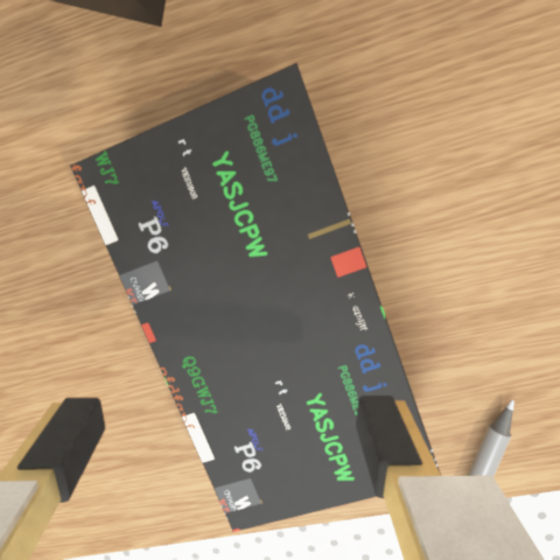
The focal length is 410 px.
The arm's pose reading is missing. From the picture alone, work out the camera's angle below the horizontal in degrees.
77 deg
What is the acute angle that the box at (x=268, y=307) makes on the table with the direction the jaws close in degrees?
68 deg
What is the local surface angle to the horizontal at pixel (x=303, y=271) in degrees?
0 deg
